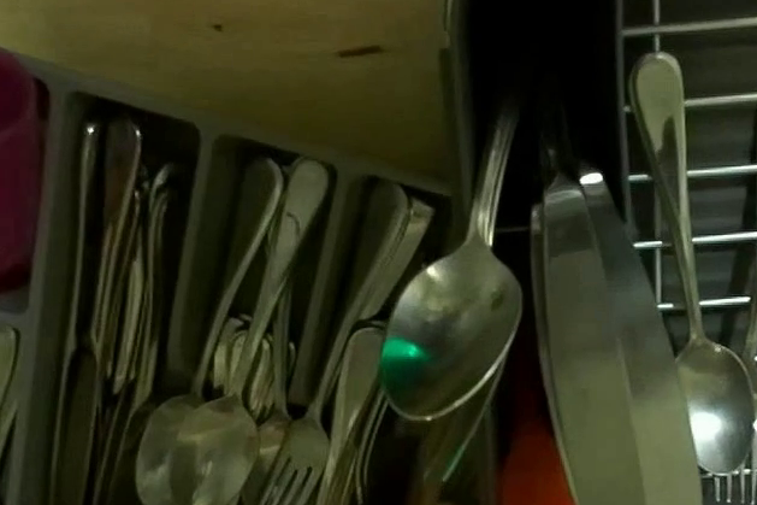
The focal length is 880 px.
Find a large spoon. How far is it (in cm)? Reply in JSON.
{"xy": [714, 373], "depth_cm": 41.1}
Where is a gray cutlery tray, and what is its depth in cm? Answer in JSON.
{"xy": [211, 146], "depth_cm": 39.0}
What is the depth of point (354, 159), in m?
0.395
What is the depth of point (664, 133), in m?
0.379
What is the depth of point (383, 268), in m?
0.438
